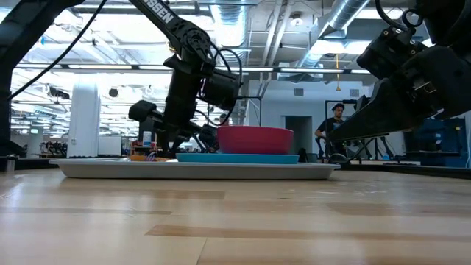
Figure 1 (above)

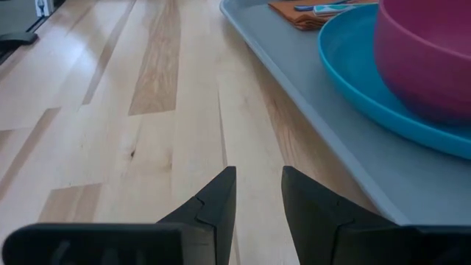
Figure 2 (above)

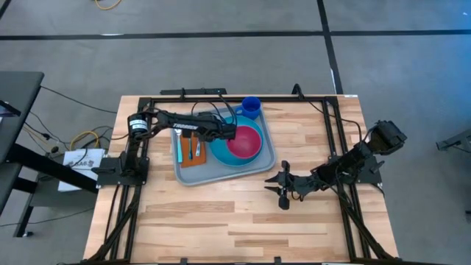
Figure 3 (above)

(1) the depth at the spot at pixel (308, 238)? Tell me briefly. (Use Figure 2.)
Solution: Depth: 0.076 meters.
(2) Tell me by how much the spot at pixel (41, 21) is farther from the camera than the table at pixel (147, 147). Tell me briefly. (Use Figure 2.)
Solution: Close to 0.191 meters.
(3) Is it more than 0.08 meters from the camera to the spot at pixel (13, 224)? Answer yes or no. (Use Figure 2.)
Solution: yes
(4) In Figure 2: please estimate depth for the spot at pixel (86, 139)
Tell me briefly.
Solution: About 0.209 meters.
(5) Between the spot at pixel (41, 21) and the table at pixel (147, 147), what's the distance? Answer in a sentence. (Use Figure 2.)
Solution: My estimate is 0.370 meters.
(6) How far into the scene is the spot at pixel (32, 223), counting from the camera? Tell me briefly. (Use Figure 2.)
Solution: Around 0.159 meters.
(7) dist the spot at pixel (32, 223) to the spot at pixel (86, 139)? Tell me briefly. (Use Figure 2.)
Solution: 0.075 meters or so.
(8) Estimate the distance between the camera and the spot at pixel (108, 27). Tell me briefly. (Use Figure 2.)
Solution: Depth: 0.368 meters.
